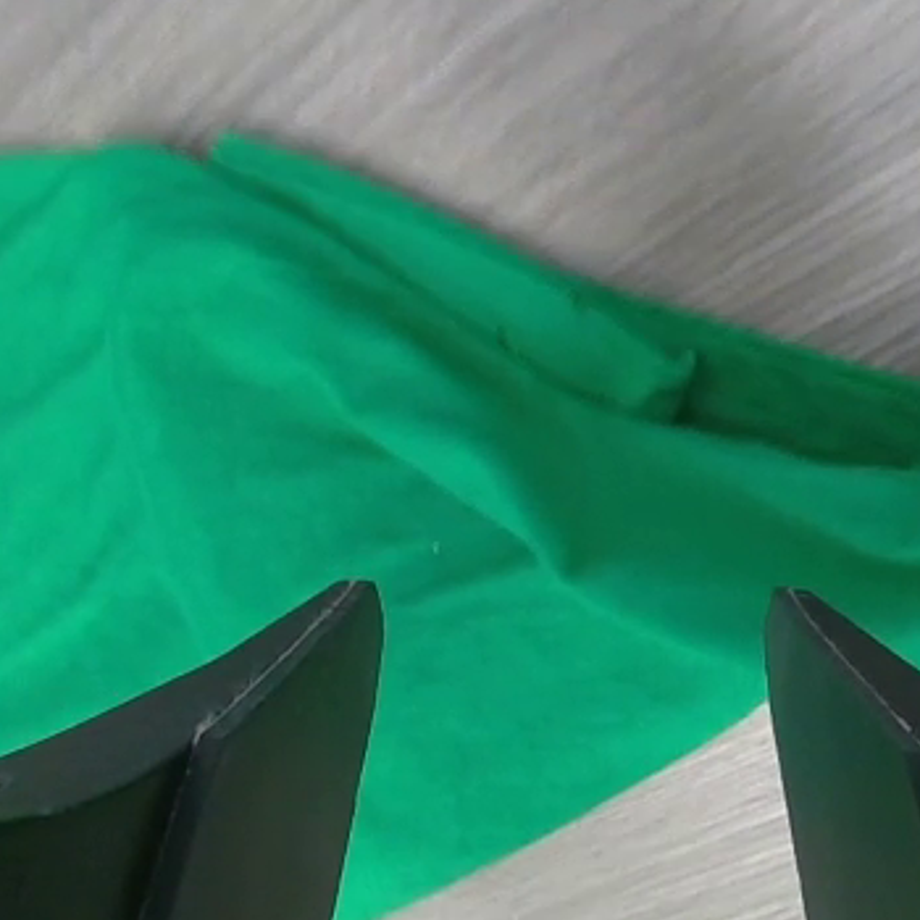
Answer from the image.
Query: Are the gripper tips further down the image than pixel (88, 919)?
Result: No.
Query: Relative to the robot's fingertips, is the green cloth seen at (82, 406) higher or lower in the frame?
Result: The green cloth seen at (82, 406) is higher in the frame.
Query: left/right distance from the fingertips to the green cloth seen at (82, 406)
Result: I'd say 13.5 centimeters left.
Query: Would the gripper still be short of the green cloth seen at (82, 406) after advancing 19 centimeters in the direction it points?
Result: No.
